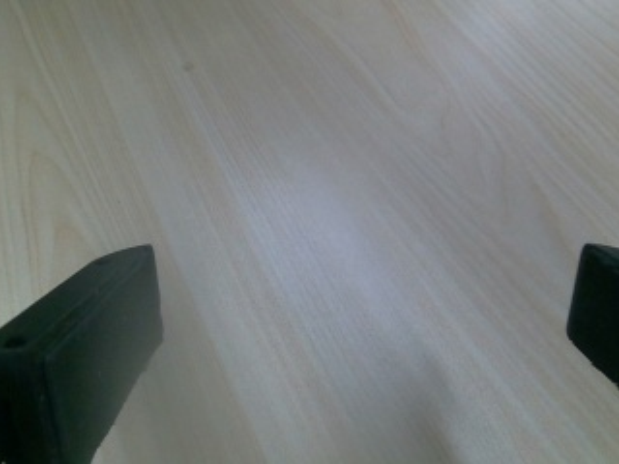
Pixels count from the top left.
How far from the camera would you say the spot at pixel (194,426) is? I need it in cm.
14.3

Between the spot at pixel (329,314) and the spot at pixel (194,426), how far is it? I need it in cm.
6.0

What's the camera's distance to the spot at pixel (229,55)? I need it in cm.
21.9

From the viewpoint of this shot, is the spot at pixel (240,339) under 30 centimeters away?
yes

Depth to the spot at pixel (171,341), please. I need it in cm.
15.6

